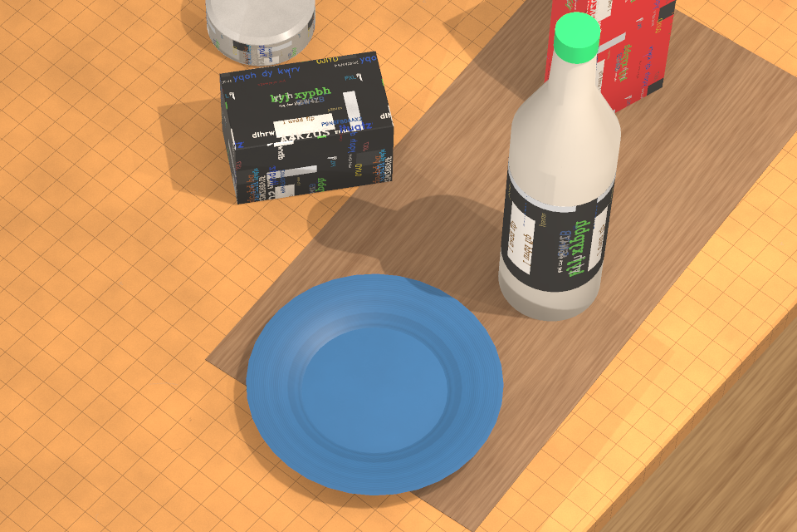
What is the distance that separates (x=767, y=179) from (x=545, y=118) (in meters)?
0.31

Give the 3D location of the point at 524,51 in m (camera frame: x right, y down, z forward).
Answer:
(0.098, -0.168, 2.340)

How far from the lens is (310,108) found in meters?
2.22

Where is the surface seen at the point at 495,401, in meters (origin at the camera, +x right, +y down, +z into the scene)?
(0.069, 0.097, 2.150)

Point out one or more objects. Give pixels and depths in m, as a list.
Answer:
- bottle (559, 183): 2.056 m
- box (306, 127): 2.207 m

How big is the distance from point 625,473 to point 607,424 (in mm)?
42

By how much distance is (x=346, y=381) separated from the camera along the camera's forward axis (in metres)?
2.17

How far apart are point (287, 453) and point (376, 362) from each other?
0.10 m

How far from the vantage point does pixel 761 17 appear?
236.4 cm

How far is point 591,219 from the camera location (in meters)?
2.10

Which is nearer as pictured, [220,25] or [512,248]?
[512,248]

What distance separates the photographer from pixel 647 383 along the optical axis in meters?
2.18

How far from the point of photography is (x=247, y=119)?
7.251 ft

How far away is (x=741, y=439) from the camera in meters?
2.89

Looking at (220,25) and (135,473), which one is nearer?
(135,473)

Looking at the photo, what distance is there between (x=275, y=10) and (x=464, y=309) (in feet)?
0.97

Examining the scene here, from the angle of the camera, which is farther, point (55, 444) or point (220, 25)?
point (220, 25)

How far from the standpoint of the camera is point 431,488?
2.13 m
